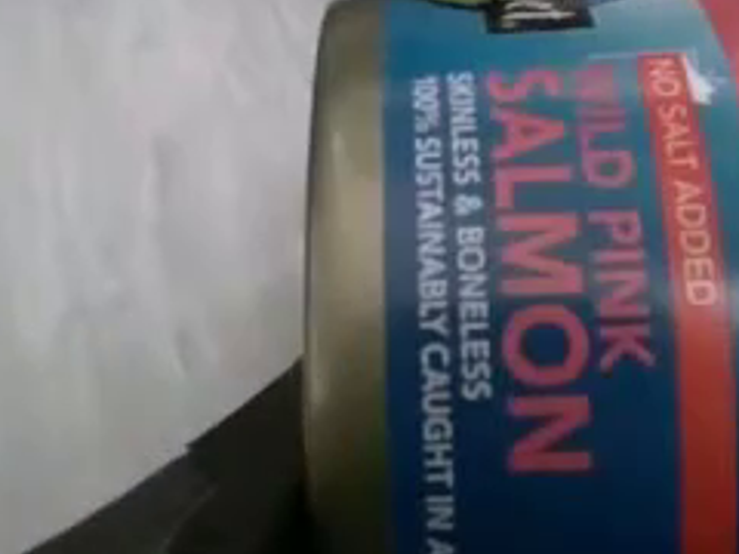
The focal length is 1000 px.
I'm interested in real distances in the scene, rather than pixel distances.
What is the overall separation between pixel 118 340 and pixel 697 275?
9.8cm

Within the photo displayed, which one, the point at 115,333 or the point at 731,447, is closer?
the point at 731,447

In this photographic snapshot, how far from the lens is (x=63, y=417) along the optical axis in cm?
14.4

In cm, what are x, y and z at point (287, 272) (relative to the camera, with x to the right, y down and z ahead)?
(-1.2, -0.1, 14.9)

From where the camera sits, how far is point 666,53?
0.076 metres

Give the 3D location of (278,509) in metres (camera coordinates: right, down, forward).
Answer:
(-0.006, 0.015, 0.069)

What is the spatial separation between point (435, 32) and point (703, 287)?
3.1 centimetres

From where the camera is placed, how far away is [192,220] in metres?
0.150

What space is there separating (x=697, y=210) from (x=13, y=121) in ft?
0.371

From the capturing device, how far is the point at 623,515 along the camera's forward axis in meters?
0.065

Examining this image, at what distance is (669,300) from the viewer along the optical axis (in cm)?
6.7

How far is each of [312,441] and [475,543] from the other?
0.50 inches

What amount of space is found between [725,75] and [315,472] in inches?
1.67

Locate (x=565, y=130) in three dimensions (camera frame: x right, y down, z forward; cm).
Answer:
(1.5, -1.1, 7.3)

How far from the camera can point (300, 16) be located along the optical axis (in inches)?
6.15

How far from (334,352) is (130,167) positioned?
90 mm

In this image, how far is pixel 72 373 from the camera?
145 millimetres

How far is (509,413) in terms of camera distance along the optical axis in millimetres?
66

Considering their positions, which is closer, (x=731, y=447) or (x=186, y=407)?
(x=731, y=447)

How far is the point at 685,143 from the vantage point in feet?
0.233

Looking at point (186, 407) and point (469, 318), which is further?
point (186, 407)
